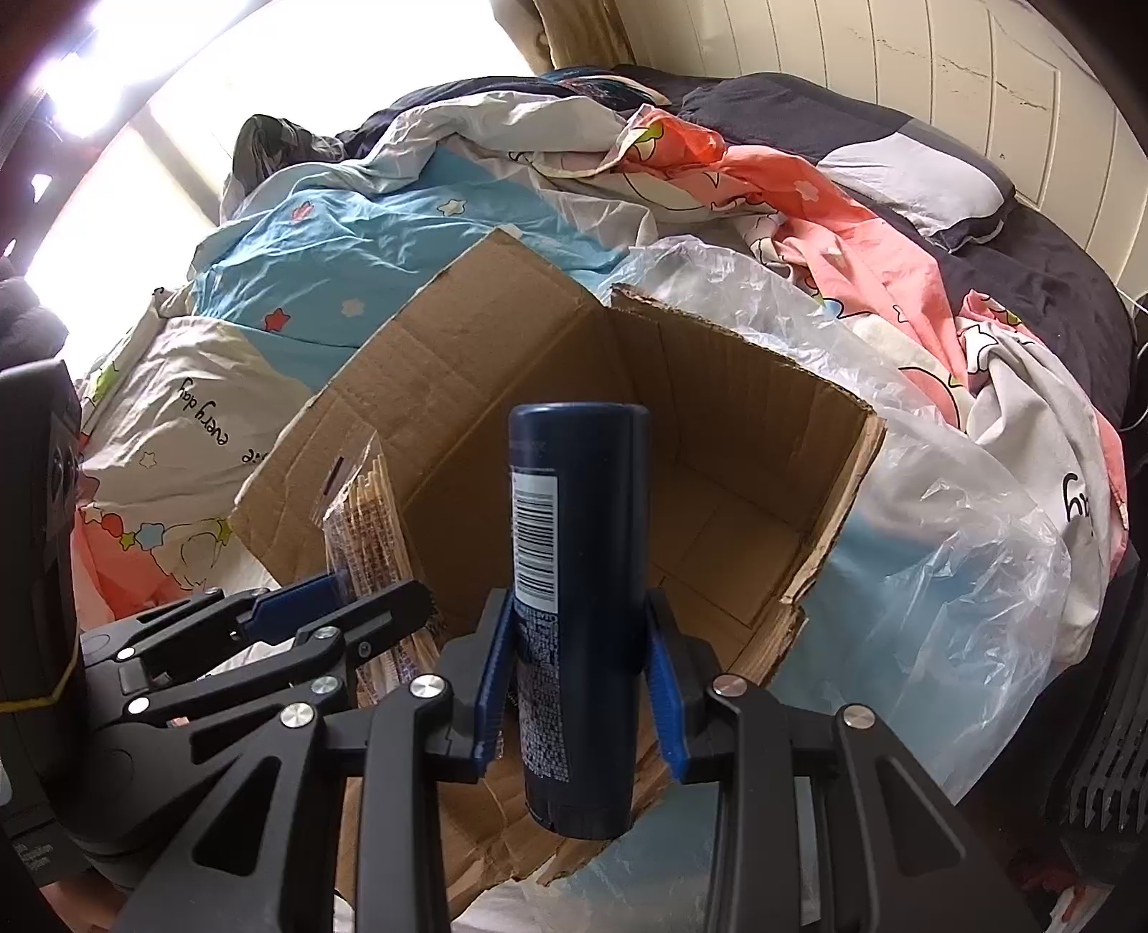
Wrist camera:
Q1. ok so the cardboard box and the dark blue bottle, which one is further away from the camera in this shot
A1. The cardboard box

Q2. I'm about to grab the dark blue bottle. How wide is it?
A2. ~3.1 centimeters

